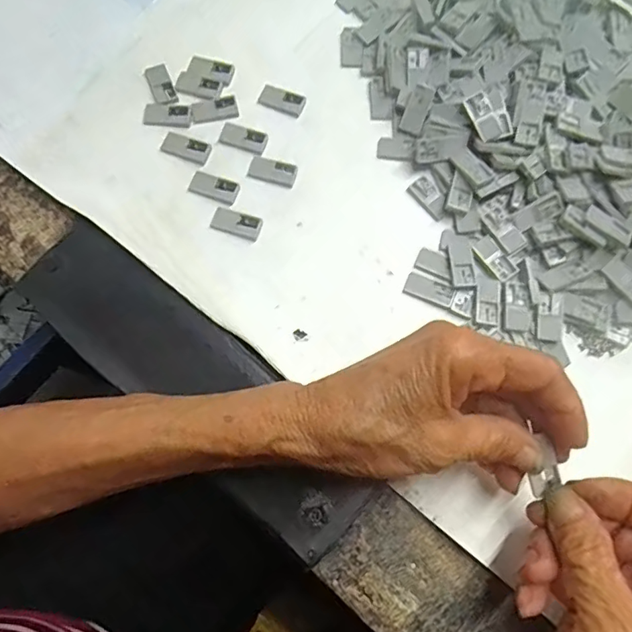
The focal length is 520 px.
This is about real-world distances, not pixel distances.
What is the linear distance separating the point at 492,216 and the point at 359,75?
128mm

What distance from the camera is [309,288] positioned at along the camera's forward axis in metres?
0.299

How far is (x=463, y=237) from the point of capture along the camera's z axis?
306mm

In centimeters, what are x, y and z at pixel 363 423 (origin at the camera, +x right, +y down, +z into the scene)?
(1.8, 4.2, 20.4)

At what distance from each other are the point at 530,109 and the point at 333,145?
119 millimetres

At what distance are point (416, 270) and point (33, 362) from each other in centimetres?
28.9

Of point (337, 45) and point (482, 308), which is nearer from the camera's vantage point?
point (482, 308)

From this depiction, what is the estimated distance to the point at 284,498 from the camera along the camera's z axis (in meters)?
0.258

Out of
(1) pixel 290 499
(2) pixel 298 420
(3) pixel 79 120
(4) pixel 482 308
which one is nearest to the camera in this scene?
(2) pixel 298 420

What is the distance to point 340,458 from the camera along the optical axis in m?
0.209

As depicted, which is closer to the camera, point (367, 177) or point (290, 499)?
point (290, 499)

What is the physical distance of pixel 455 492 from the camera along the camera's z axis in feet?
0.876

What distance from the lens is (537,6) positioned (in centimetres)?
33.9

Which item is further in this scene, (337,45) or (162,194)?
(337,45)

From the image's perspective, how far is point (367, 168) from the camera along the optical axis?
321 mm

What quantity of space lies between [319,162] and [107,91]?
141 millimetres

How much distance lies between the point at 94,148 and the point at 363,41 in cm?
18.4

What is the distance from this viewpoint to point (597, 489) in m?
0.223

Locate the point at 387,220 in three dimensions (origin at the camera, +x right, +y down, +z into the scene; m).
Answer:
(0.043, -0.057, 0.313)

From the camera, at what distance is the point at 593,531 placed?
210 mm

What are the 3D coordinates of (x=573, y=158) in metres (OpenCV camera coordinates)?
(0.148, -0.090, 0.301)

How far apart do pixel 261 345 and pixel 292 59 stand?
0.634 feet

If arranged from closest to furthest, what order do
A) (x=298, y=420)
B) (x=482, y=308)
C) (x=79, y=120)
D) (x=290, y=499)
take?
1. (x=298, y=420)
2. (x=290, y=499)
3. (x=482, y=308)
4. (x=79, y=120)
